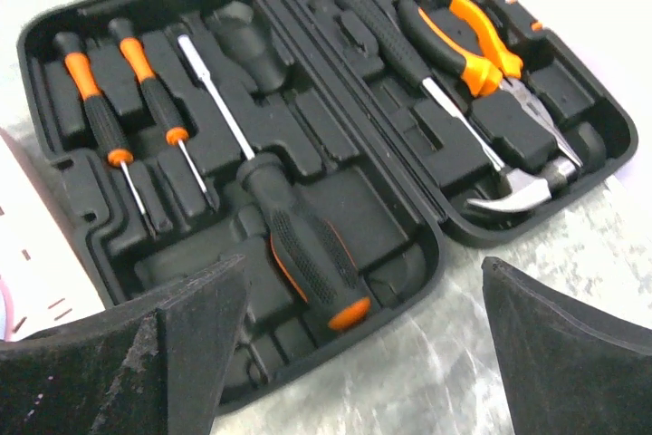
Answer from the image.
Prompt: How far laterally do the gripper fingers have to travel to be aligned with the white power strip?
Response: 14.9 cm left

Prompt: Tool tip moves 2.5 cm along its heading. Still short of the white power strip afterwards? Answer yes or no.
Response: no

